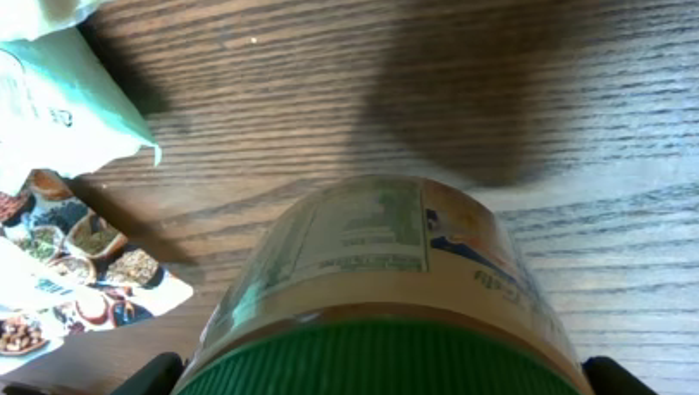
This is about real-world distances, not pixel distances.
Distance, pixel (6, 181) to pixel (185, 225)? 2.4 in.
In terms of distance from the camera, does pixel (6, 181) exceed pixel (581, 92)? Yes.
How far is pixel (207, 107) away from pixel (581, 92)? 4.2 in.
